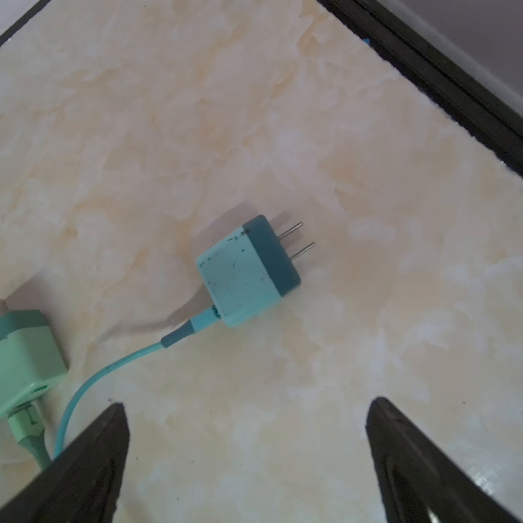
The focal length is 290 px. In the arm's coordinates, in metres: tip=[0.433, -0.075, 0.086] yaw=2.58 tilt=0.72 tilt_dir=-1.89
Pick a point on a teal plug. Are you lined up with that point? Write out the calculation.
Teal plug: at (246, 267)
Where the gripper would land, going straight down: (271, 375)
Gap right in the image: about -0.008 m
Gap up in the image: about 0.053 m
Image right, in the arm's axes = (cos(yaw), sin(yaw)) = (cos(2.58), sin(2.58)) = (-0.846, 0.533)
Image up, in the arm's axes = (-sin(yaw), cos(yaw)) = (-0.533, -0.846)
Move = gap right * image right + gap up * image up = -0.008 * (-0.846, 0.533) + 0.053 * (-0.533, -0.846) = (-0.021, -0.049) m
Target = tip + move = (0.433, -0.075) + (-0.021, -0.049) = (0.412, -0.124) m
Distance to move = sqrt((-0.021)^2 + (-0.049)^2) = 0.053 m
Lined up (within 0.02 m)? 0.053 >= 0.02, so no
